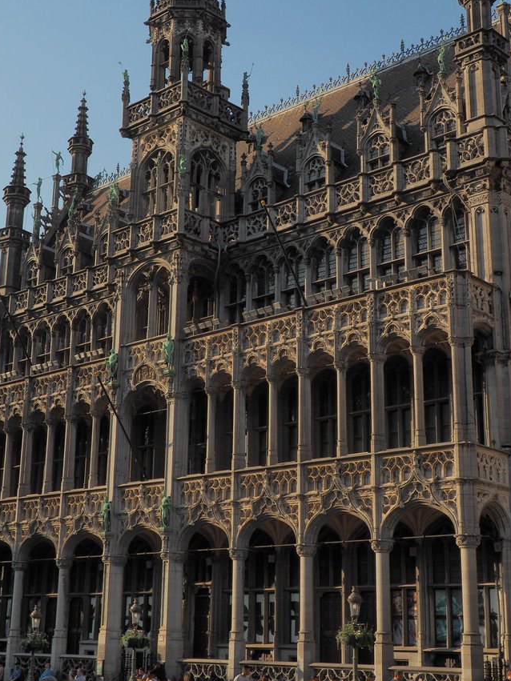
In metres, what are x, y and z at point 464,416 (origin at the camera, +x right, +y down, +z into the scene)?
(6.18, 2.24, 31.44)

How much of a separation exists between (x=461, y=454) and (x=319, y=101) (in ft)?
60.8

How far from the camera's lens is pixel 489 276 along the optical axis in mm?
34123

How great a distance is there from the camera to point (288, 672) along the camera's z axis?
3408 centimetres

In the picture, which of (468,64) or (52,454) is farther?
(52,454)

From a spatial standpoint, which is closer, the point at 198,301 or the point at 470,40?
the point at 470,40

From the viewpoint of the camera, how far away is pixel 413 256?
121 feet

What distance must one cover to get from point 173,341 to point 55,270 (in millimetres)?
13973

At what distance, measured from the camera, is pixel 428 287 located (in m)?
33.3

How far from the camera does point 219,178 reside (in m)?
45.3

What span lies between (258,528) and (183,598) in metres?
4.49

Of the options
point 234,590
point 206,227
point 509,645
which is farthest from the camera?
point 206,227

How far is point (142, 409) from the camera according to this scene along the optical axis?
44008mm

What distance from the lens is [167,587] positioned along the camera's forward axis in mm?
38479

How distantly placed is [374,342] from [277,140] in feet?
58.1

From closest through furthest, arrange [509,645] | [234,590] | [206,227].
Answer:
[509,645] → [234,590] → [206,227]

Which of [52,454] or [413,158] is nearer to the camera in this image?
[413,158]

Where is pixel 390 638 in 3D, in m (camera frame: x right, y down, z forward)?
(4.04, 8.94, 32.07)

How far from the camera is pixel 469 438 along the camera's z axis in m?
31.3

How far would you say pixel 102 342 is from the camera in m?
47.1

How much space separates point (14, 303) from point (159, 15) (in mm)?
15947

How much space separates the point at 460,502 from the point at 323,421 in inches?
331

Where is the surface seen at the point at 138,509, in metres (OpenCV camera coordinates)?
(-4.48, 6.44, 40.61)
